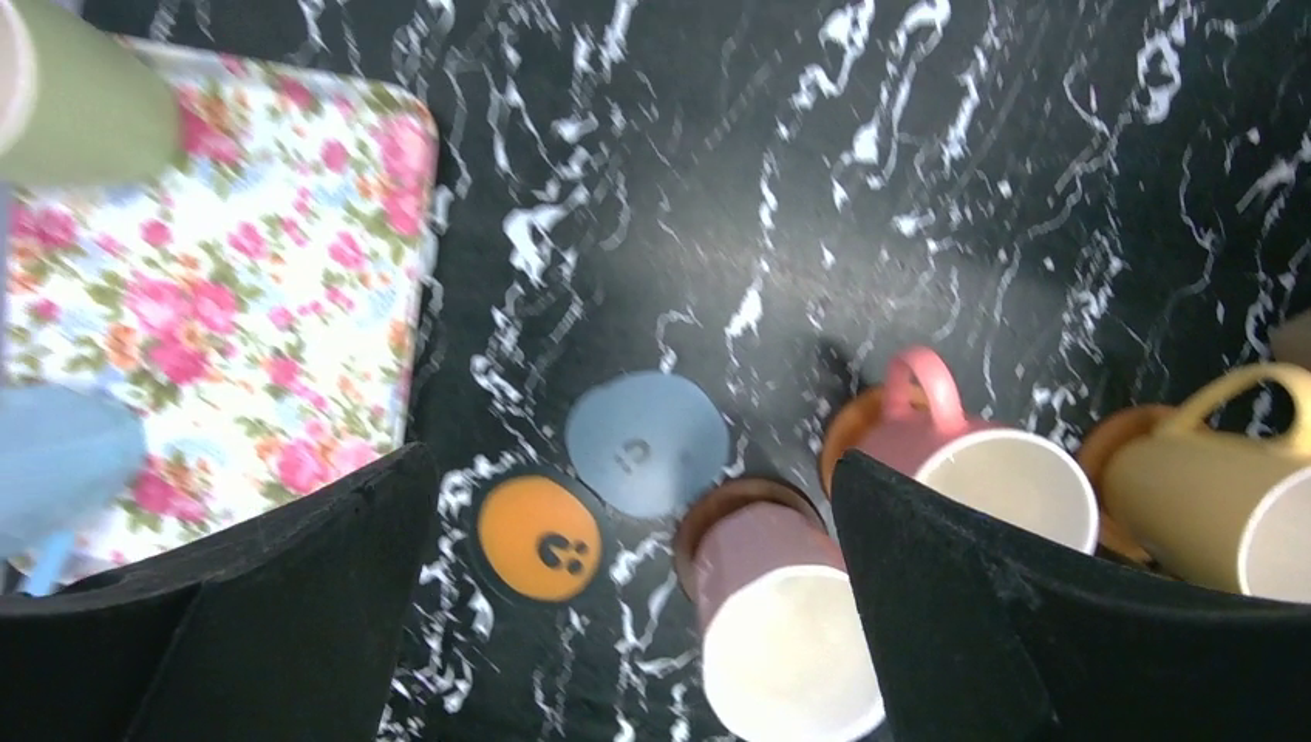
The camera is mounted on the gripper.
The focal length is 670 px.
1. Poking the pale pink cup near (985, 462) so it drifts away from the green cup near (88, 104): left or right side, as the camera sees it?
Left
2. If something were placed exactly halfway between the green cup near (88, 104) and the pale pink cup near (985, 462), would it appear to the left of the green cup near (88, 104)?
No
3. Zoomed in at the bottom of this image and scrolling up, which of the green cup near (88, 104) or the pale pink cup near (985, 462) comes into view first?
The pale pink cup
